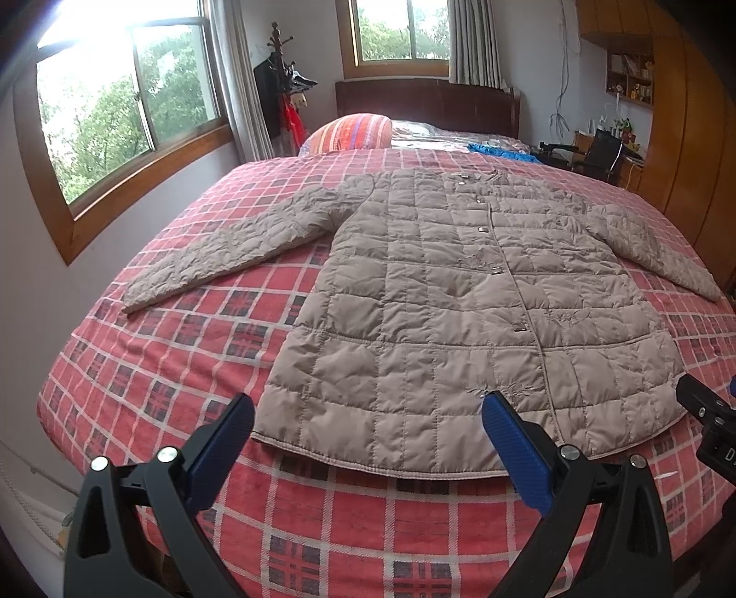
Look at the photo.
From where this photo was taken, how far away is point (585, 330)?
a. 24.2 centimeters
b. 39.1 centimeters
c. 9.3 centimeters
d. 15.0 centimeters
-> a
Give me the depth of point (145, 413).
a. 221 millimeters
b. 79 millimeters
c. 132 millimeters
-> a
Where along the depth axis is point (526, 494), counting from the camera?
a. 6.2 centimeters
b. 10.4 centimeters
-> a
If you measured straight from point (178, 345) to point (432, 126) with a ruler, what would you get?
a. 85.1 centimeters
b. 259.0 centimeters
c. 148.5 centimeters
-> b
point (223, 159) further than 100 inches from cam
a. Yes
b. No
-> b
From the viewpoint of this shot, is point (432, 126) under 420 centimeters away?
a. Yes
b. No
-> a
